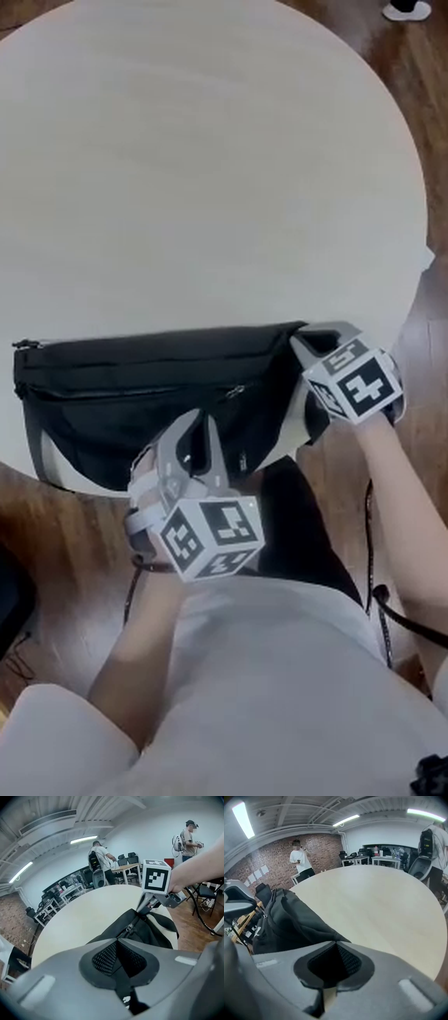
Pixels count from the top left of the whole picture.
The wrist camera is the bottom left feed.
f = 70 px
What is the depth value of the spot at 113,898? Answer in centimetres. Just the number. 48
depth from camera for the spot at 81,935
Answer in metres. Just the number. 0.30
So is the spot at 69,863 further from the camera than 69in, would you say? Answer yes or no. yes
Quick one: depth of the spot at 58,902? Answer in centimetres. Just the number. 350
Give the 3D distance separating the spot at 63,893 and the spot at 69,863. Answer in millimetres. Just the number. 2590
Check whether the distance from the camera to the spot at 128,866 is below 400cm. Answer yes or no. yes
